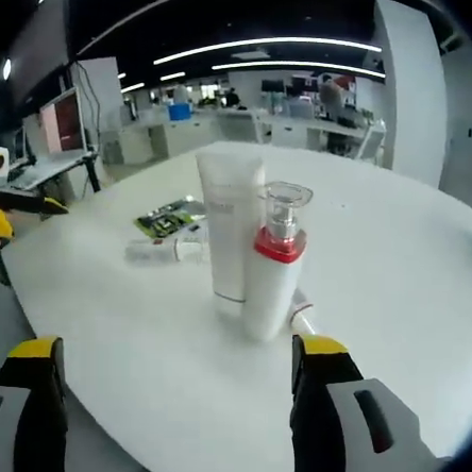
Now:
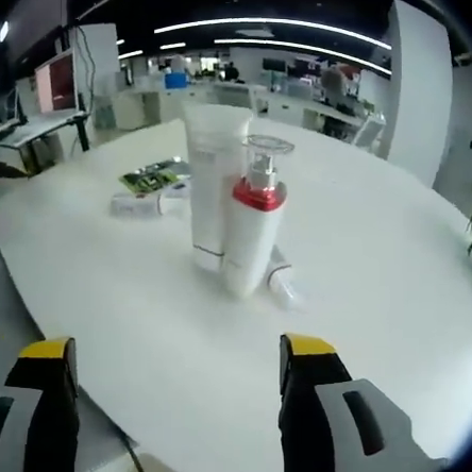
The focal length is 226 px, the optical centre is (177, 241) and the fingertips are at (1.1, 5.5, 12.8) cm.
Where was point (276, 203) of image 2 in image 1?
[297, 254]
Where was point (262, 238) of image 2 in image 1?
[283, 287]
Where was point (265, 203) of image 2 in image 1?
[286, 255]
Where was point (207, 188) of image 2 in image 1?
[227, 239]
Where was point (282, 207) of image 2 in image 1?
[302, 256]
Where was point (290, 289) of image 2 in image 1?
[312, 326]
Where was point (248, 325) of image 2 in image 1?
[271, 368]
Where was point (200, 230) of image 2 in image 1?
[221, 278]
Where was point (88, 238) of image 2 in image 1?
[106, 286]
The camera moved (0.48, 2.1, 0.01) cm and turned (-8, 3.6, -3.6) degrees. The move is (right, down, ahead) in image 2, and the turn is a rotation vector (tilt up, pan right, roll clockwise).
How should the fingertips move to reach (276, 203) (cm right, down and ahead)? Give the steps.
Same point in image 1: (297, 254)
Lens distortion: too large to triangulate
Depth by eye ≈ 15.8 cm
Right of the camera ≈ 7.6 cm
Down from the camera ≈ -2.9 cm
Offset = (right, down, depth) − fingertips = (7.6, -2.9, 15.8) − (1.1, 5.5, 12.8) = (6.5, -8.4, 3.0) cm
Between the fingers? no
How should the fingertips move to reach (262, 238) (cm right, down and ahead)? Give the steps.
Same point in image 1: (283, 287)
Lens distortion: too large to triangulate
Depth by eye ≈ 17.6 cm
Right of the camera ≈ 7.0 cm
Down from the camera ≈ -0.2 cm
Offset = (right, down, depth) − fingertips = (7.0, -0.2, 17.6) − (1.1, 5.5, 12.8) = (5.9, -5.7, 4.8) cm
Between the fingers? no
